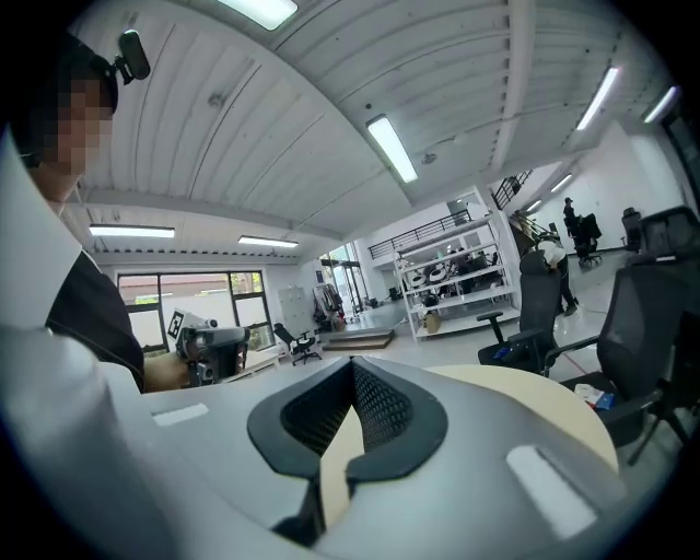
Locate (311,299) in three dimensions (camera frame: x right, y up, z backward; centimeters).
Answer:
(-139.0, -73.3, -534.3)

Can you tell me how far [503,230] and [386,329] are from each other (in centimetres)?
322.4

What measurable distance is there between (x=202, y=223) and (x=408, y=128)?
10.638 feet

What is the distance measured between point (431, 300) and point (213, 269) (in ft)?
16.016

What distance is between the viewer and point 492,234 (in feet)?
8.357

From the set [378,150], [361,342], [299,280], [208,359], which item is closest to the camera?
[208,359]

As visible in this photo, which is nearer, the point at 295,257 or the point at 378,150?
the point at 378,150

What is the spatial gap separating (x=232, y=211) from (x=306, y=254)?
2.996 m

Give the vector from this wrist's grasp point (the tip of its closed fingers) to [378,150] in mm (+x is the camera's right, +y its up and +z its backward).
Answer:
(329, 1628, -1627)

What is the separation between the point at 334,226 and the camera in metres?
3.785

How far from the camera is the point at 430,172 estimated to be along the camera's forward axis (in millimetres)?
2408

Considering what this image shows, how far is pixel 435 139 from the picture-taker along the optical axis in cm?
167.8

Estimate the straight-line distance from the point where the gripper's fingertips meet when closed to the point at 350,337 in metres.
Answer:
4.250

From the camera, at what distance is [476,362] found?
1672 mm

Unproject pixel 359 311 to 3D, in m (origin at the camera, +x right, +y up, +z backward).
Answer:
(0.228, -1.229, -5.842)

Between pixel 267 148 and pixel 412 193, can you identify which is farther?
pixel 412 193

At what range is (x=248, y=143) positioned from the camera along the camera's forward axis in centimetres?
119.5

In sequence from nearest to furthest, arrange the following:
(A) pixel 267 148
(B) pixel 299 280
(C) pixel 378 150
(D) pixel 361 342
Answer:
(A) pixel 267 148, (C) pixel 378 150, (D) pixel 361 342, (B) pixel 299 280

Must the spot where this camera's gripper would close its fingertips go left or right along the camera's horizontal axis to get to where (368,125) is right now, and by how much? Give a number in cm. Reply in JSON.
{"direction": "right", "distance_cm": 13.3}

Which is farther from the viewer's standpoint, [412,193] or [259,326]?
[259,326]

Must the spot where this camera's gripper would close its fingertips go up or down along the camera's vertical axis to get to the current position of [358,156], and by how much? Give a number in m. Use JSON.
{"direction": "up", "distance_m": 1.589}

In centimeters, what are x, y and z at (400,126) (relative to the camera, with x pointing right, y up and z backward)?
(54.5, 171.9, -144.3)

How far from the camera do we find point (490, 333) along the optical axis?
2.177m

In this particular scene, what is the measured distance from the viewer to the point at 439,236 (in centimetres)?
275.8

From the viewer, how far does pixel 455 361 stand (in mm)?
1894

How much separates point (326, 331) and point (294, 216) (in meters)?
3.665

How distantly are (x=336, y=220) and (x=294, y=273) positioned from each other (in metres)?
2.486
